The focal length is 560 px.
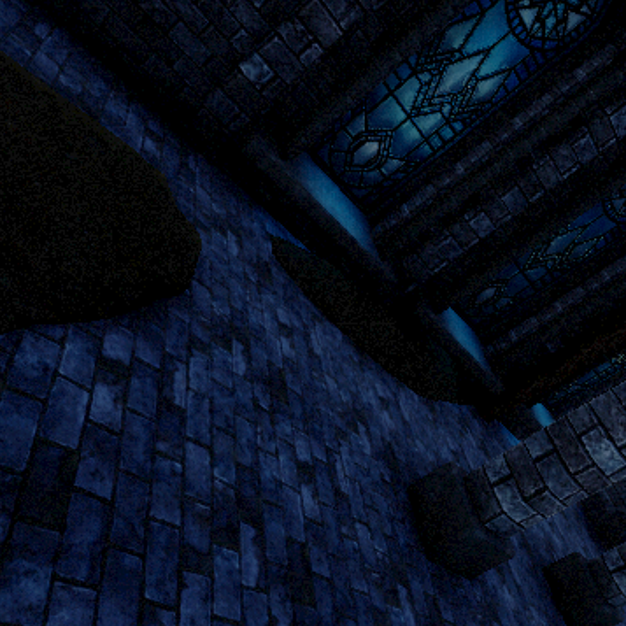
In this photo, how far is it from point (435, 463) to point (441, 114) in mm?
3957

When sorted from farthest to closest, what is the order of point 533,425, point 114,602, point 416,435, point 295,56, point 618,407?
point 533,425 → point 416,435 → point 295,56 → point 618,407 → point 114,602

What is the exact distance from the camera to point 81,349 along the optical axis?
2.96m

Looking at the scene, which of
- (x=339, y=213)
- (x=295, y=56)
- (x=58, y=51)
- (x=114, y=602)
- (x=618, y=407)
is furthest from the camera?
(x=339, y=213)

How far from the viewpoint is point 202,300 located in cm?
419

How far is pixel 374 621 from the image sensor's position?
11.1 feet

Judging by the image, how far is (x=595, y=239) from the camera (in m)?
7.88

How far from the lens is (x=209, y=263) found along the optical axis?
4635 millimetres

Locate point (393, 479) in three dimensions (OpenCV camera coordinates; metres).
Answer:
(0.73, 1.48, 4.85)

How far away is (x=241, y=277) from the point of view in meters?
4.94

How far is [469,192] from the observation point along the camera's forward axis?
20.9ft

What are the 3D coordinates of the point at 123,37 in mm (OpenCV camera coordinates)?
(-1638, -2416, 5318)

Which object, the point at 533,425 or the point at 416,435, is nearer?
the point at 416,435

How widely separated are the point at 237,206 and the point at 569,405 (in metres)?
7.70

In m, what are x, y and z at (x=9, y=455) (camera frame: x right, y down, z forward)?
(-1.17, 0.56, 2.30)

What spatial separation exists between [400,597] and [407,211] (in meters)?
4.37

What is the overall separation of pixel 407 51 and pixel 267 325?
291 cm

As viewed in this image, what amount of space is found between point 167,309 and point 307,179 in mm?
2946

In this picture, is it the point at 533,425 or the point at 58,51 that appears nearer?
the point at 58,51

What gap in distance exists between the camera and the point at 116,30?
528 centimetres

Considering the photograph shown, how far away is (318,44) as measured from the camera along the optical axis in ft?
17.8

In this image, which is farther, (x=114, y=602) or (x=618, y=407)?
(x=618, y=407)

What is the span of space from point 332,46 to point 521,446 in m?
4.10
